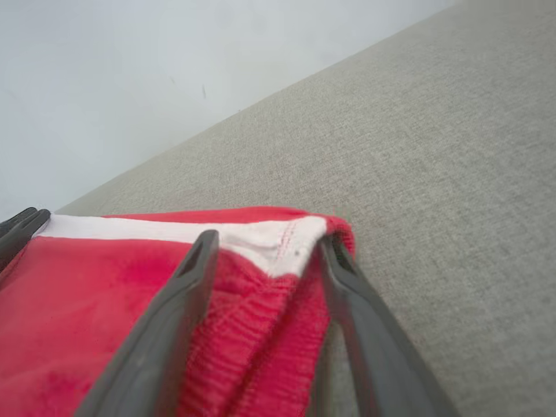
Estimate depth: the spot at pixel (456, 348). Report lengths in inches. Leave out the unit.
3.1
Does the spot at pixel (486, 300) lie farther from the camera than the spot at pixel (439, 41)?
No.
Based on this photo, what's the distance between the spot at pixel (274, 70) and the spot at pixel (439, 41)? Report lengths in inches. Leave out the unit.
10.8
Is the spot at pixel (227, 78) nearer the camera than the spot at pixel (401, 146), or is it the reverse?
spot at pixel (401, 146)
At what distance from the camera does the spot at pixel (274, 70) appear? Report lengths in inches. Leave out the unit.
17.4
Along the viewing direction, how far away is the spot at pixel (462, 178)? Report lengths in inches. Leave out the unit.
4.5
